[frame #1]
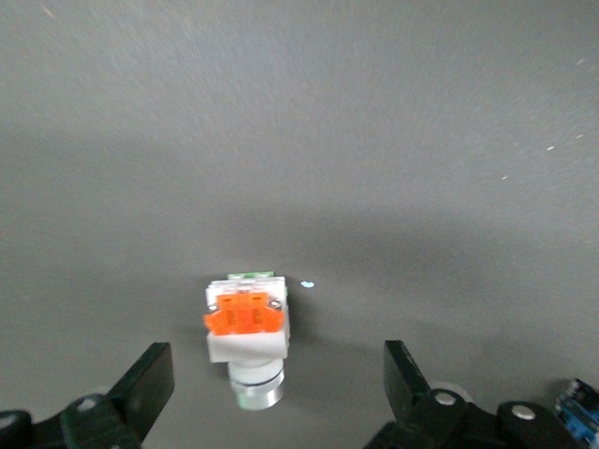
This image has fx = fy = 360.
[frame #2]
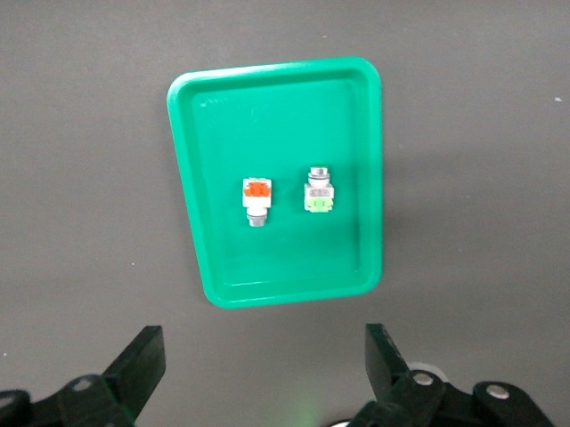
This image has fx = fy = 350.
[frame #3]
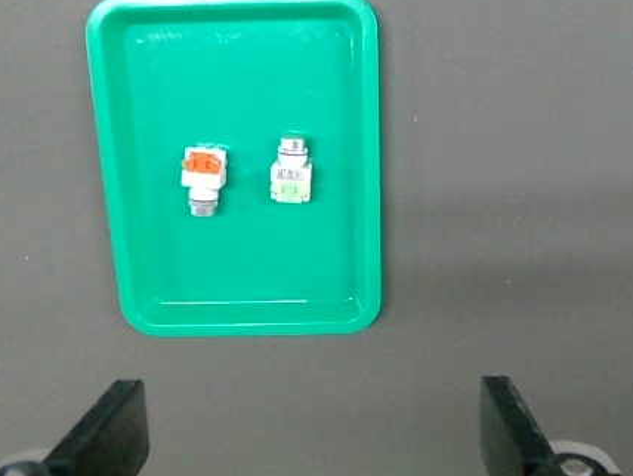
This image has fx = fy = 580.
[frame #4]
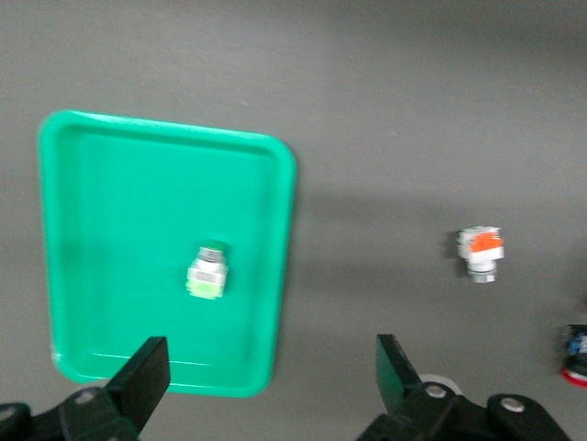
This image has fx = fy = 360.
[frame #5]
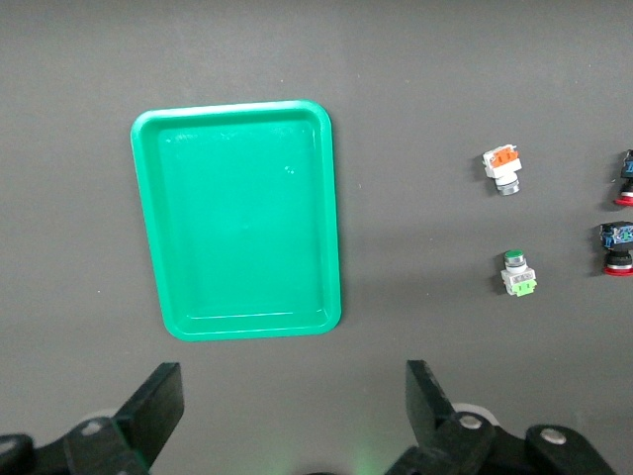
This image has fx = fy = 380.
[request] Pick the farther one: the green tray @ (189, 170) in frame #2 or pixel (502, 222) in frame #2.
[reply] Of the green tray @ (189, 170) in frame #2 and pixel (502, 222) in frame #2, the camera is farther from pixel (502, 222) in frame #2.
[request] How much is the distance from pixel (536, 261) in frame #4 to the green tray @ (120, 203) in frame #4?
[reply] In the real scene, pixel (536, 261) in frame #4 and the green tray @ (120, 203) in frame #4 are separated by 513mm, point to point.
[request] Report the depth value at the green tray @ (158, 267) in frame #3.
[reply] Judging by eye, the green tray @ (158, 267) in frame #3 is 609mm from the camera.
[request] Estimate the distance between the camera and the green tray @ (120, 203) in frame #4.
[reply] The camera sees the green tray @ (120, 203) in frame #4 at a depth of 409mm.
